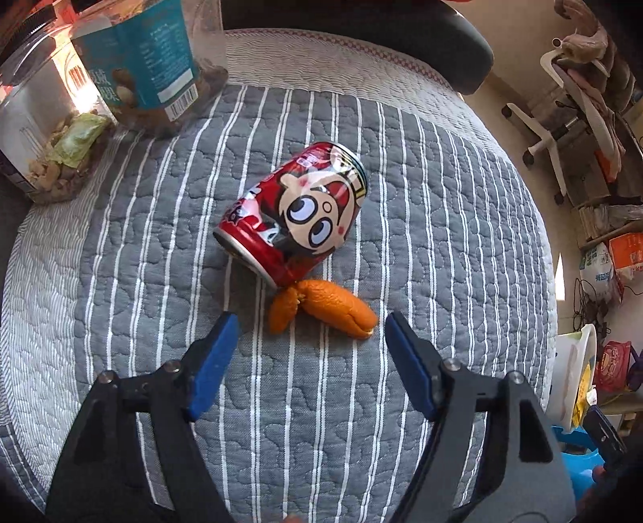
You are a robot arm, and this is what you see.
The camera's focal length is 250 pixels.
Tell me how much more distant point (x=308, y=62) is than the red cartoon drink can at (x=293, y=213). [millimetres] No need to be exact.
91
Distance of the orange peel at (x=326, y=306) relative to the red cartoon drink can at (x=293, y=213) in millimetres? No need to be exact.
53
If you measured straight from the striped quilt at (x=402, y=181) to point (x=314, y=339) with a ruler, what would you get in millimetres? No need to be exact.
142
Could you check which is nearer to the camera, the orange peel at (x=326, y=306) or the striped quilt at (x=402, y=181)?
orange peel
Check whether point (x=177, y=144) lies at a greater depth than point (x=143, y=431).
Yes
Quick one: depth of point (x=387, y=194) in millimetres? No need to be exact.
188
Tell me how far into the scene point (x=103, y=279) sits, measured from the camera. [millimetres] No need to be exact.
129
